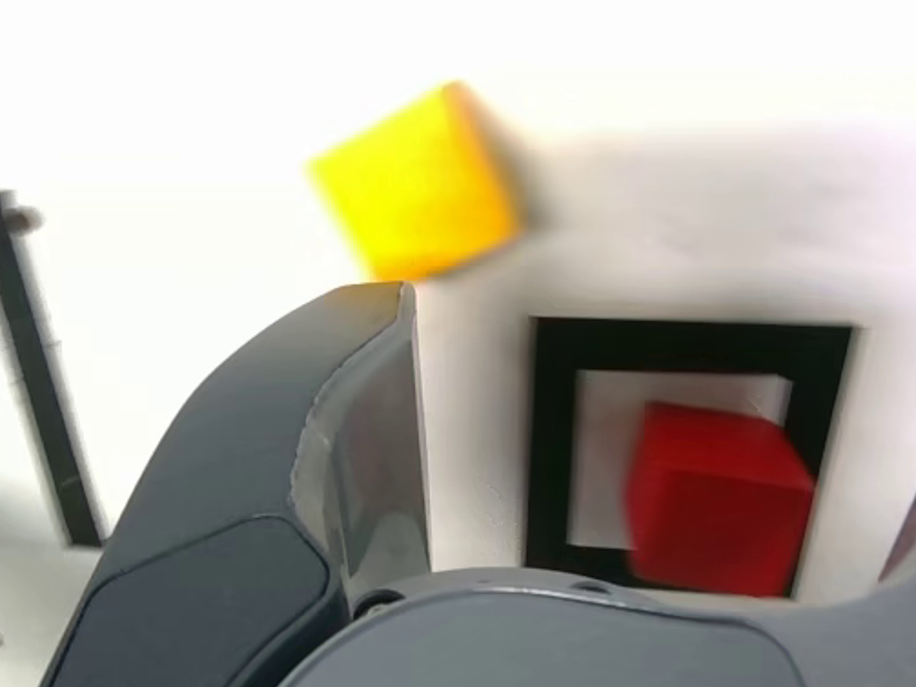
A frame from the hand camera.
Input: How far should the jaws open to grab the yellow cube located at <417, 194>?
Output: 3.9 cm or so.
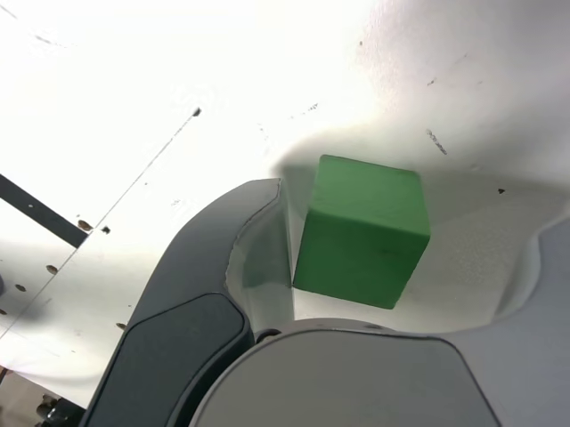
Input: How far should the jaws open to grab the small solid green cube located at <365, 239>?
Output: 3.8 cm or so.
